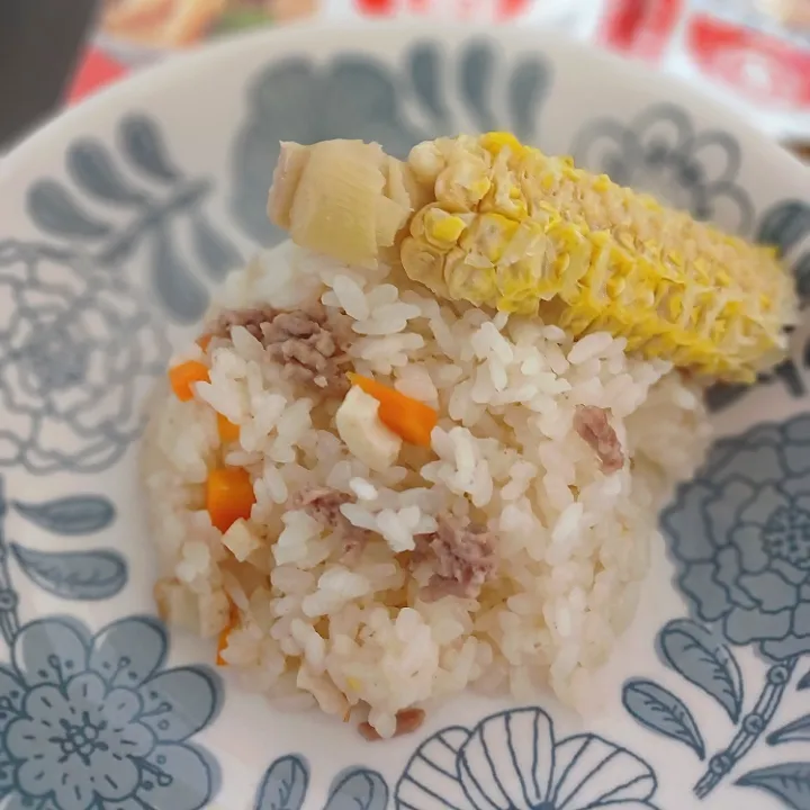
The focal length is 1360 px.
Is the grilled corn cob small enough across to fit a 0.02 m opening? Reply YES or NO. NO
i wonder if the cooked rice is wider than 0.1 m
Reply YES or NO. YES
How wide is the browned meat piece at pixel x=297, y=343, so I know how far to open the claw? 0.018 m
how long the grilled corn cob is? 0.118 m
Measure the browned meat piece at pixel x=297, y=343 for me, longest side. 0.033 m
